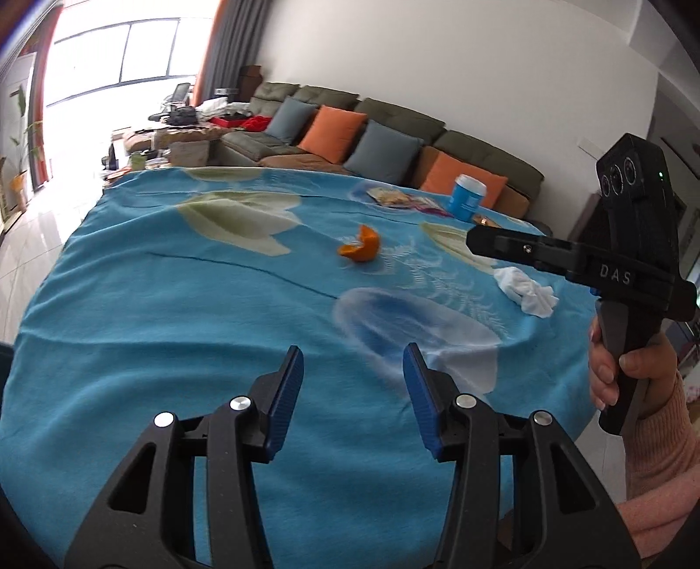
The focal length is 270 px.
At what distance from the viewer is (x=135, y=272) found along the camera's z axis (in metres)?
0.157

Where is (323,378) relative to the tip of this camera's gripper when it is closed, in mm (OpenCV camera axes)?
(-17, 21, 15)

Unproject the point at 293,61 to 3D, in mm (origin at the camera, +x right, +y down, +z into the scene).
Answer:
(-676, -2428, 2178)

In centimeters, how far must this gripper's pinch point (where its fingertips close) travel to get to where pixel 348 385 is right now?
3.0

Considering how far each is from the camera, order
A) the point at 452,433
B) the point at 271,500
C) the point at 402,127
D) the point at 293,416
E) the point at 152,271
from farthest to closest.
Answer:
1. the point at 402,127
2. the point at 152,271
3. the point at 293,416
4. the point at 271,500
5. the point at 452,433

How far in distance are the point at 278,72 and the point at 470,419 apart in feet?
11.503

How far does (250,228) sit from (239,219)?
1.5 cm

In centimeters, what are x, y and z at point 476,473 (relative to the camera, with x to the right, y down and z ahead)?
(2.8, 4.4, 4.5)

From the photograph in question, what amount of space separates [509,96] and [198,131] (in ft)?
7.659

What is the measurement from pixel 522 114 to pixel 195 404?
75.16 inches

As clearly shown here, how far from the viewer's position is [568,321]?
0.919ft

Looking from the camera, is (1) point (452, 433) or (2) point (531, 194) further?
(2) point (531, 194)

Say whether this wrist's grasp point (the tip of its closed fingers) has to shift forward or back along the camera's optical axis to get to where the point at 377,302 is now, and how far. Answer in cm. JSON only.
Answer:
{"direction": "forward", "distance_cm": 8.2}

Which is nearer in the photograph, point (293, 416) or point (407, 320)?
point (293, 416)

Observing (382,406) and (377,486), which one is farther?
(382,406)

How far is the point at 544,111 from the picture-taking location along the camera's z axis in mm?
1088

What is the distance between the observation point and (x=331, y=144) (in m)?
1.653

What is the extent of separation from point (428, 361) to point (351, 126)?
1.774 meters

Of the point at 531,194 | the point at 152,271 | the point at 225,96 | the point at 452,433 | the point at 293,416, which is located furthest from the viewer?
the point at 225,96

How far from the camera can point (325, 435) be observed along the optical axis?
0.390 feet

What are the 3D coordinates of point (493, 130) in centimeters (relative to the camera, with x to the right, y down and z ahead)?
(88.5, -95.9, 135.1)

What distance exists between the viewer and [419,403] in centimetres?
8.5

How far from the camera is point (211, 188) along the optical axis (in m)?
0.291

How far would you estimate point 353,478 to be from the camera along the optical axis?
0.104m

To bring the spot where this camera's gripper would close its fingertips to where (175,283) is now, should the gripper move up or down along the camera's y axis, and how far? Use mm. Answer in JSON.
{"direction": "up", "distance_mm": 33}

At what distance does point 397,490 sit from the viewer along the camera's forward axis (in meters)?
0.102

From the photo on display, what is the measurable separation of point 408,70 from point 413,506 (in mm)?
2231
